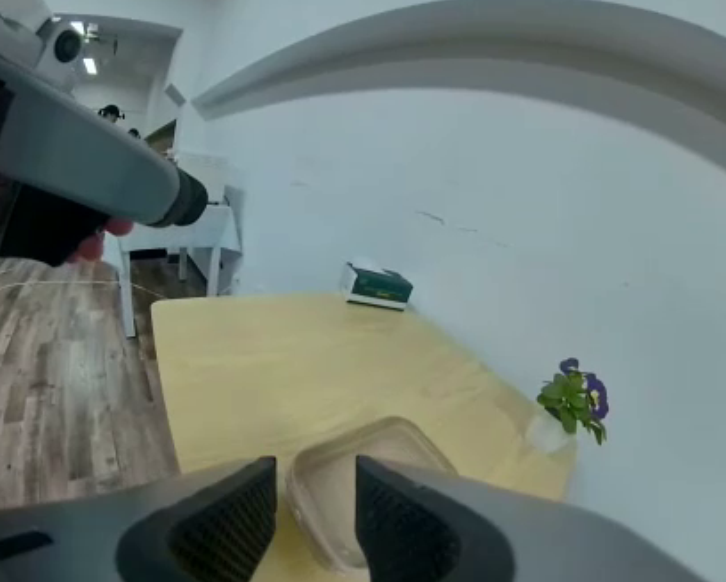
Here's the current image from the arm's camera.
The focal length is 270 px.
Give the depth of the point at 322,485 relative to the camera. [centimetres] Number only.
21.1
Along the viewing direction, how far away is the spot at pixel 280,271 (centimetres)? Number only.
117.1
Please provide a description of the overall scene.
A pale wooden table stands against a white wall and holds a shallow beige tray or container, a dark green and white box, and a small white pot of purple flowers. Two dark-tipped gripper fingers reach in from the bottom of the view, and part of a grey and black mechanical device appears at the upper left. Beyond the table are a wood-patterned floor, a white table and another area with ceiling lights.
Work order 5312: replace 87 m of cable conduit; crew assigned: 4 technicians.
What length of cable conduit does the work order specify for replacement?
87 m
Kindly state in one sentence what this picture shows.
The picture shows a gripper above a light wooden table on which a beige tray-like container, a green and white box and a potted flower have been placed.
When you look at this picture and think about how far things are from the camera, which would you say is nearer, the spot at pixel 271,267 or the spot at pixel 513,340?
spot at pixel 513,340
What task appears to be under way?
The gripper appears to be positioned over or near the beige container, possibly to handle it.
